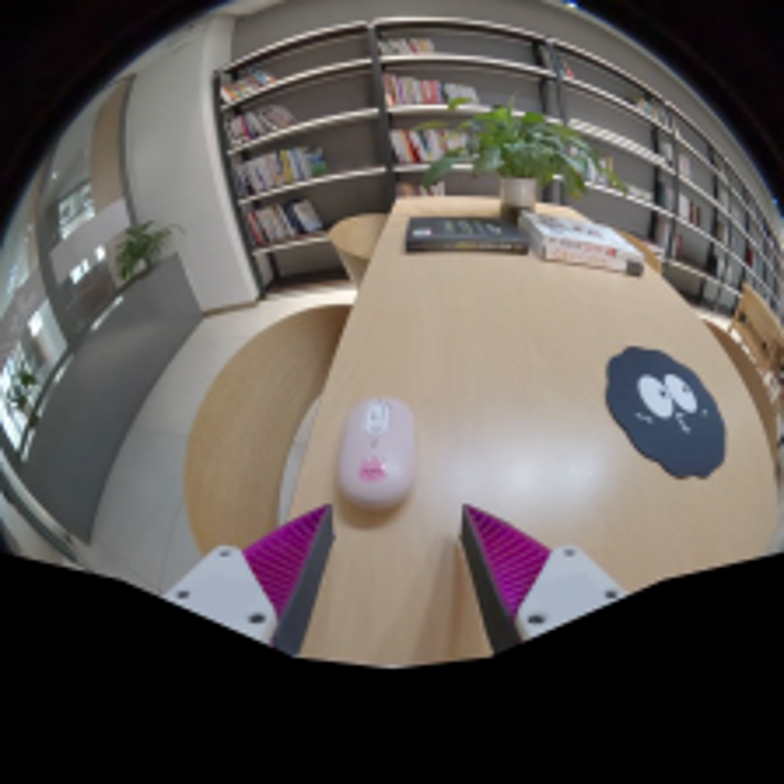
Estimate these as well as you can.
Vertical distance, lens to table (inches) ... 8.6
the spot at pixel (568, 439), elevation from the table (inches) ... 0.0
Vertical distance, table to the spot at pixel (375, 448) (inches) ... 1.3
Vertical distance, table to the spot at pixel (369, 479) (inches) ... 1.3
